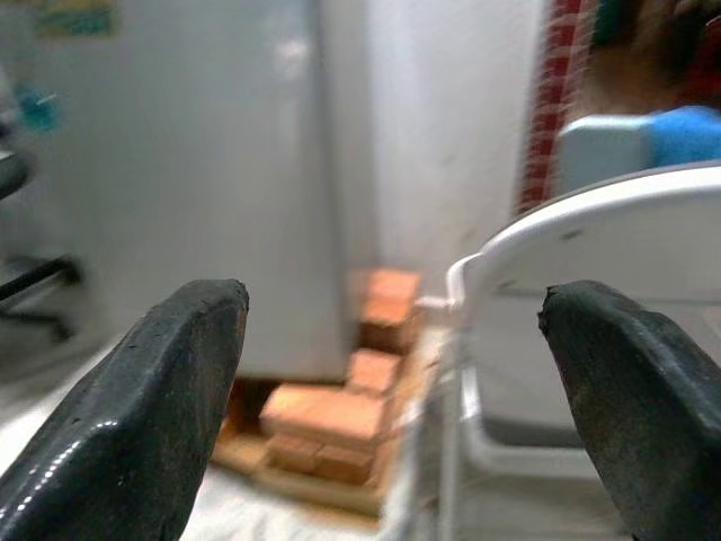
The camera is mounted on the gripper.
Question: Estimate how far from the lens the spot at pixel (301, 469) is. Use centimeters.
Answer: Maybe 85.1 cm.

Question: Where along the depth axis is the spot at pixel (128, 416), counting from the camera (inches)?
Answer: Close to 2.2 in.

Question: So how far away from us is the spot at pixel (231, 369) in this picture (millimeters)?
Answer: It's 95 mm away.

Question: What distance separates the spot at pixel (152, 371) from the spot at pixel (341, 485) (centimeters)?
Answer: It comes to 86.0 cm.

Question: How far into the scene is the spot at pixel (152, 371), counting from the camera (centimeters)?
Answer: About 6.2 cm.

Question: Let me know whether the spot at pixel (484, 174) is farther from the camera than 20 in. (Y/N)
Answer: Y

